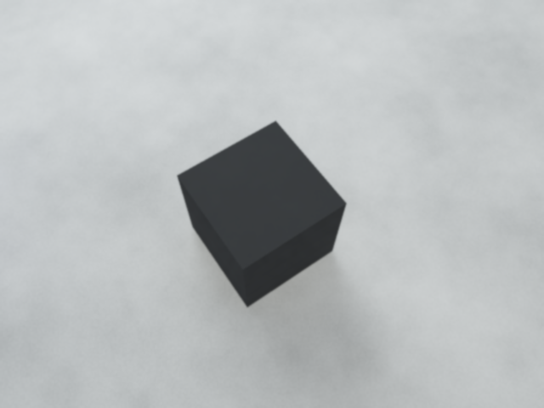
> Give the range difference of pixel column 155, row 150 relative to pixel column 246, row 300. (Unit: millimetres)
By about 46 millimetres.
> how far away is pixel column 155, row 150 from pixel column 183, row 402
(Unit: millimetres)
Around 123 millimetres, point to point.
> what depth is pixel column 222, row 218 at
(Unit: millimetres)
Its depth is about 191 millimetres.
